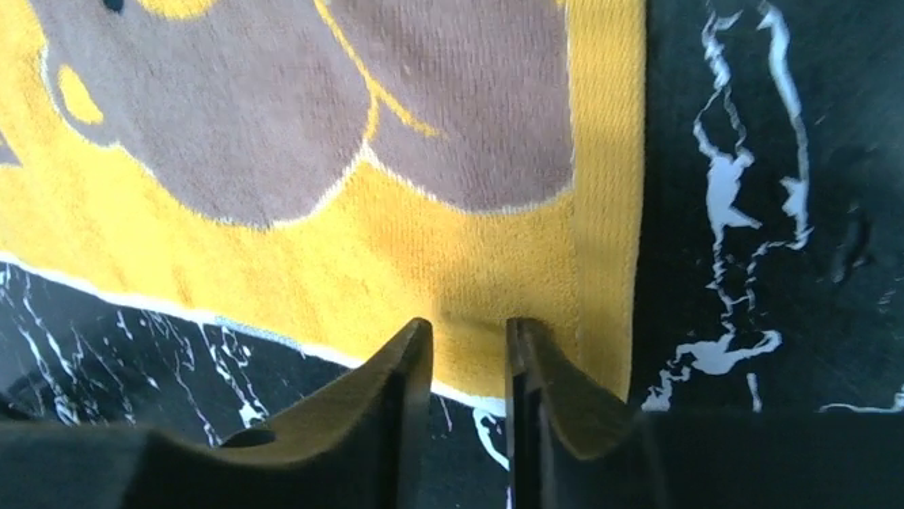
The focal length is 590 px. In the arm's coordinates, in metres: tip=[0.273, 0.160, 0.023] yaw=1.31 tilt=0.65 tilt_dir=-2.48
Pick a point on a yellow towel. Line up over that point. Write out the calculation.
Yellow towel: at (289, 129)
Spot straight below the gripper: (484, 313)
Gap right in the picture: about -0.062 m
Gap up in the picture: about 0.041 m
Picture right, in the arm's axes = (cos(yaw), sin(yaw)) = (cos(1.31), sin(1.31)) = (0.258, 0.966)
Picture up, in the arm's axes = (-sin(yaw), cos(yaw)) = (-0.966, 0.258)
Move = gap right * picture right + gap up * picture up = -0.062 * (0.258, 0.966) + 0.041 * (-0.966, 0.258) = (-0.056, -0.049) m
New position = tip + move = (0.273, 0.160) + (-0.056, -0.049) = (0.217, 0.111) m
Length of the move = sqrt((-0.056)^2 + (-0.049)^2) = 0.074 m
Lined up before the move (within 0.02 m)? 0.074 >= 0.02, so no
